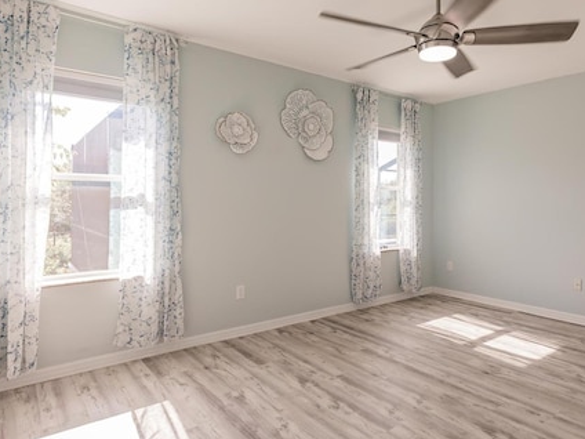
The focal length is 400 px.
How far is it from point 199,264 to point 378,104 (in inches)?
113

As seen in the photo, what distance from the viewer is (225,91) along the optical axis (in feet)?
12.1

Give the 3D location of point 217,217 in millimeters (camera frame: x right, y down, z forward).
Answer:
(-653, -19, 3676)

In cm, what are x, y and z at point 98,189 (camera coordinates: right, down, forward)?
(-147, -23, 326)

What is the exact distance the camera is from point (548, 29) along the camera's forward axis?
209 centimetres

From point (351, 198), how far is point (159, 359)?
99.3 inches

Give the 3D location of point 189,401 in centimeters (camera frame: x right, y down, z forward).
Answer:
(-63, 115, 262)

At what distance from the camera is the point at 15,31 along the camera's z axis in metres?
2.78

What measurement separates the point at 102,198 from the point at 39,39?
1135 millimetres

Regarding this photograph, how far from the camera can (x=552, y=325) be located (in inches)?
150

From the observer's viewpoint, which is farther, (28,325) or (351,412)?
(28,325)

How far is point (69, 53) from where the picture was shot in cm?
304

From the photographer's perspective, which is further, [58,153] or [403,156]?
[403,156]

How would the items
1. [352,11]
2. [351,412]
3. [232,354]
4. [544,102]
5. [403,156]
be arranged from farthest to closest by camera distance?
[403,156], [544,102], [232,354], [352,11], [351,412]

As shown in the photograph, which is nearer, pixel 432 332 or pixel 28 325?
pixel 28 325

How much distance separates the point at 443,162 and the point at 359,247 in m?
1.85

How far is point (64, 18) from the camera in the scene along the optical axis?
3.01 metres

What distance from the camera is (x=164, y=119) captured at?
3330mm

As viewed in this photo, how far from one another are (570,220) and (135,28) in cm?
447

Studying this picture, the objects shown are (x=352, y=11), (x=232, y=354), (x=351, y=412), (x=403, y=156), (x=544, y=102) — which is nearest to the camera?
(x=351, y=412)

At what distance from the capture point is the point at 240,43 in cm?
354

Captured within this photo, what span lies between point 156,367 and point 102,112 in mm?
2002

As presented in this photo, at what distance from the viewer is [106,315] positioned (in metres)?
3.21
